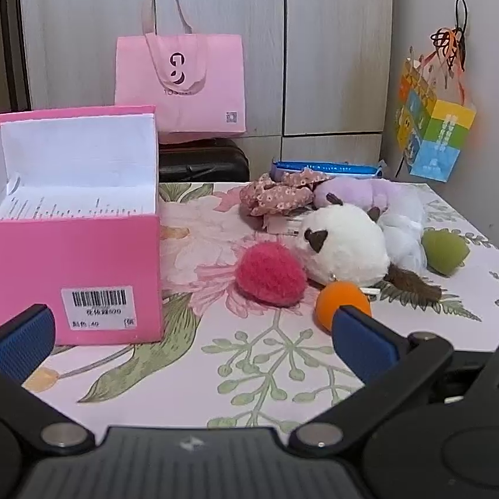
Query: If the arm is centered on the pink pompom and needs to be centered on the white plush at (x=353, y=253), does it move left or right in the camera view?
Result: right
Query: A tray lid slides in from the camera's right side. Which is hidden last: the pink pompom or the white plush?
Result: the pink pompom
